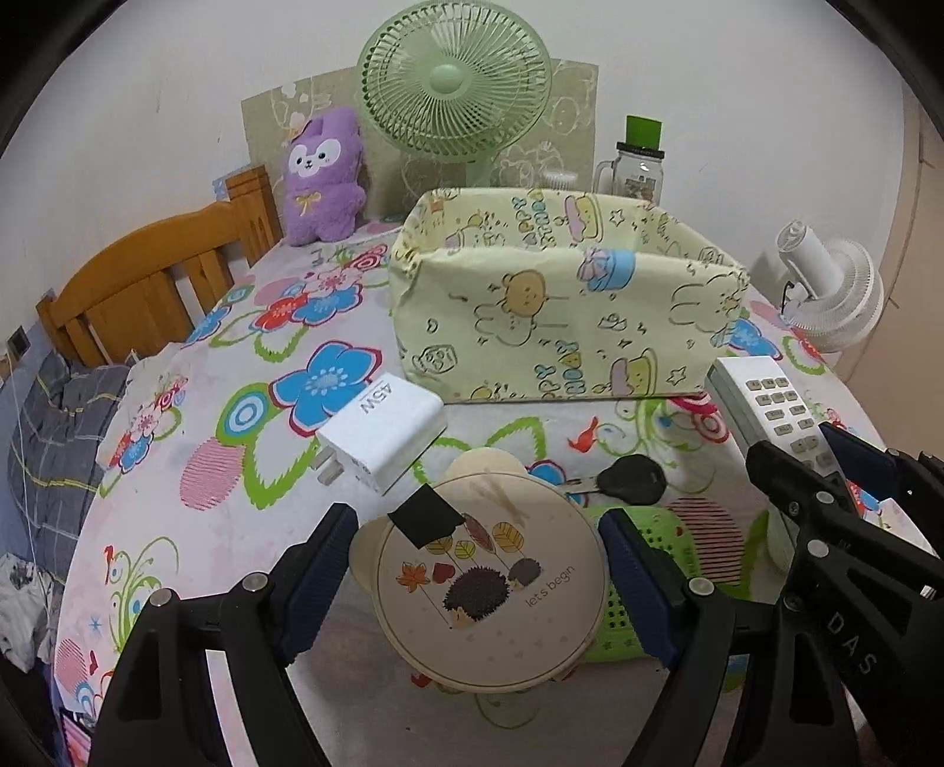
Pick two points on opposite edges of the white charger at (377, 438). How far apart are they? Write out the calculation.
Real size ~ 4.9 cm
Opposite edges: (344, 406), (409, 468)
Size in pixels = sqrt((409 - 344)**2 + (468 - 406)**2) = 90 px
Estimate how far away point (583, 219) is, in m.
0.27
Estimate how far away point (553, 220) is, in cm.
26.9
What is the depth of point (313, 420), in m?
0.22
